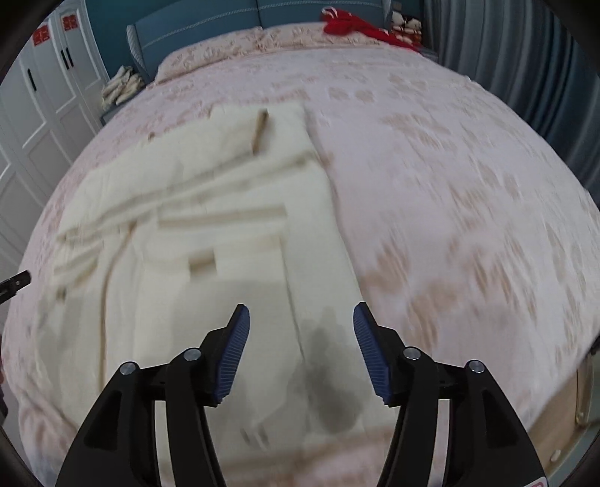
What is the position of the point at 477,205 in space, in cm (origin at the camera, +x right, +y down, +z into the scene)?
(23.0, -6.1, 23.5)

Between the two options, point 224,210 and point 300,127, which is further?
point 300,127

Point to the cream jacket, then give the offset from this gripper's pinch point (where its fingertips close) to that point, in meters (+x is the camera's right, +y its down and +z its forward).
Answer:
[210, 240], offset (-0.087, -0.047, 0.080)

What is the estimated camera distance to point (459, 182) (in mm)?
259

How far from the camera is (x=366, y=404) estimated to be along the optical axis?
0.131 metres

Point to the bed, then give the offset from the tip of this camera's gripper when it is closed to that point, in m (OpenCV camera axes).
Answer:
[450,157], offset (0.235, -0.186, 0.163)

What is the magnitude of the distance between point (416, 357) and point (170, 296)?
0.191m

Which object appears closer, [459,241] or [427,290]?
[427,290]

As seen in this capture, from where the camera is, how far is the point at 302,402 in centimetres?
13.6

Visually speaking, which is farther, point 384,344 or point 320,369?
point 320,369

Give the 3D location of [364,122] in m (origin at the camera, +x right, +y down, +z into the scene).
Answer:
(0.112, -0.229, 0.355)

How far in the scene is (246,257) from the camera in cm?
19.2

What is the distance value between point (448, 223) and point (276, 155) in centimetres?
21.8

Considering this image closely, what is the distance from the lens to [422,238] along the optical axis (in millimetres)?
218

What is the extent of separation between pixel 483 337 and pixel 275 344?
0.184 m

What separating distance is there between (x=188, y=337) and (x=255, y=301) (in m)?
0.063

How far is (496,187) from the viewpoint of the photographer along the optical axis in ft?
0.826

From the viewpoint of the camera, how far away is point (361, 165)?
0.941 ft

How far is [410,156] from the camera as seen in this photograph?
0.294 meters
